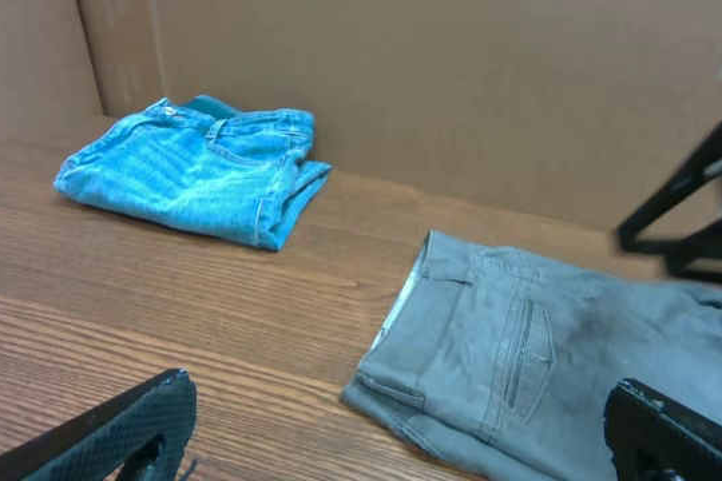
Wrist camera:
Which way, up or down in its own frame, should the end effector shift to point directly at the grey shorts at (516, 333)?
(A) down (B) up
(A)
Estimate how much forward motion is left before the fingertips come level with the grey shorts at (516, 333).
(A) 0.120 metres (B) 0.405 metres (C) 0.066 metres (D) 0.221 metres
(D)
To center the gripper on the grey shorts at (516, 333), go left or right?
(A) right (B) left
(A)
